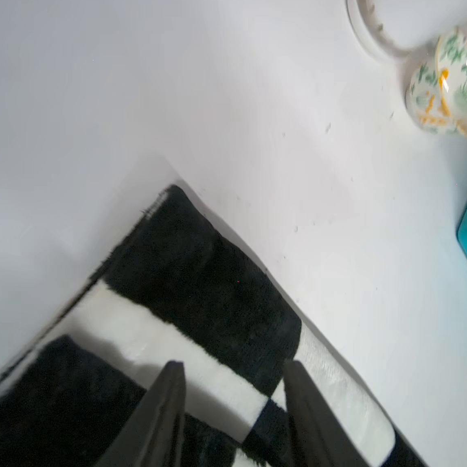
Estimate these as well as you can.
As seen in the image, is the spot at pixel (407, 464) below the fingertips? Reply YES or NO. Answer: YES.
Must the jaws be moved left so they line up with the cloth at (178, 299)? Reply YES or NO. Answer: YES.
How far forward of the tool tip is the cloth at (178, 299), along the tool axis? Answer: 66 mm more.
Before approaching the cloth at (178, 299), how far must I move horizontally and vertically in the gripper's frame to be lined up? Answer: It's 37 mm left and 29 mm down.
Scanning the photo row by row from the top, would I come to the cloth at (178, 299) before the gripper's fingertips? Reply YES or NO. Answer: YES.
